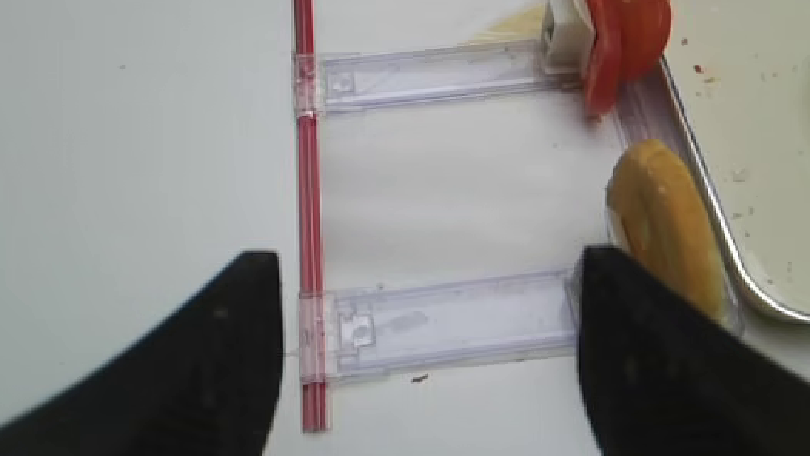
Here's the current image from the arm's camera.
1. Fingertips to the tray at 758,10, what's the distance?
About 367 mm.
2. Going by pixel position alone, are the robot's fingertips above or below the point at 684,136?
Below.
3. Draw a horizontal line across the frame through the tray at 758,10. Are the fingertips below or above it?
Below.
